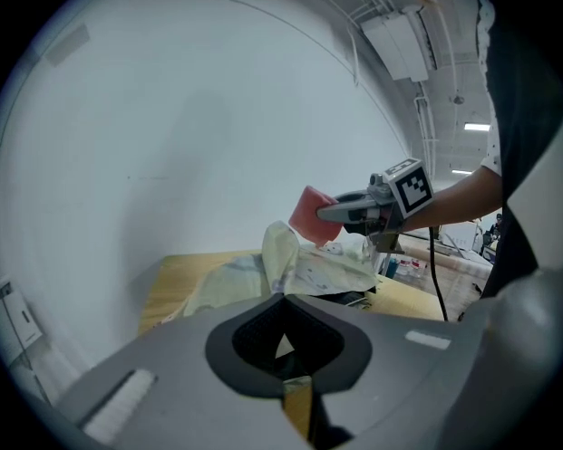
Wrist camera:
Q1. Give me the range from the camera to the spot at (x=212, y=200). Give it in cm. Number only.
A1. 43.5

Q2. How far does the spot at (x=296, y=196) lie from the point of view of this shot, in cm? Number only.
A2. 62.3

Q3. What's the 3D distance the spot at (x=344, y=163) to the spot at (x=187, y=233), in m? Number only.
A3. 0.916

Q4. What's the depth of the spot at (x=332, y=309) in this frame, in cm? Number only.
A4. 7.7

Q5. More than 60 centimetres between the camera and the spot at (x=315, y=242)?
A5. Nope

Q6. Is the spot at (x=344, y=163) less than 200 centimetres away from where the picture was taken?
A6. Yep

